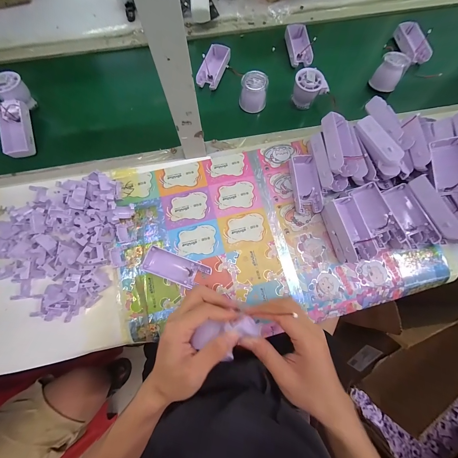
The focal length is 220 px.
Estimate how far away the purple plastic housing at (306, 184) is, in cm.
41.4
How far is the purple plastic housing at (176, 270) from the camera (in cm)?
36.9
